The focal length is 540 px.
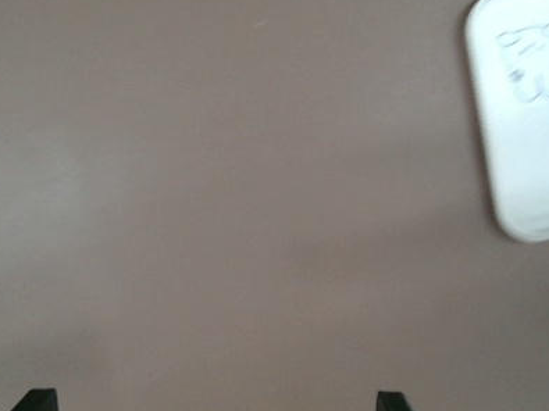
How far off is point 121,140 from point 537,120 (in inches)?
14.48

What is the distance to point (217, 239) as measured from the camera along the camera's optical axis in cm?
48.4

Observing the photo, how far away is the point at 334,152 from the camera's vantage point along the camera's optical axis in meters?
0.482

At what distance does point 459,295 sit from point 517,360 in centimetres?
8.4

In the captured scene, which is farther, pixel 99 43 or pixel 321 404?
pixel 321 404

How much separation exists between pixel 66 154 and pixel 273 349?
0.257 metres

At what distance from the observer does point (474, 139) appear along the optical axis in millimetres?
487

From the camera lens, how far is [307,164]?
48.2 centimetres

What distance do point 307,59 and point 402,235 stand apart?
0.178 m

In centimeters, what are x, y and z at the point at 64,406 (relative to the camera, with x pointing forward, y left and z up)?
(48.9, 19.7, -18.8)

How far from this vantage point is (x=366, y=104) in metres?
0.480

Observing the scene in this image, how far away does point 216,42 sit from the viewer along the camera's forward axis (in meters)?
0.471

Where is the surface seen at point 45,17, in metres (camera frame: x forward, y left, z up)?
(0.463, 0.200, 0.164)

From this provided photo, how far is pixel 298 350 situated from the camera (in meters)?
0.495

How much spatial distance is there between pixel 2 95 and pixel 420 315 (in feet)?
1.395

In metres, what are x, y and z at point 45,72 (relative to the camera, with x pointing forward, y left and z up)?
(0.467, 0.202, 0.117)

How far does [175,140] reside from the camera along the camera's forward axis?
0.476 m

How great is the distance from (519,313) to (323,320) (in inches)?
7.10

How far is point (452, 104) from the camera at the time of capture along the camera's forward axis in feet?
1.587
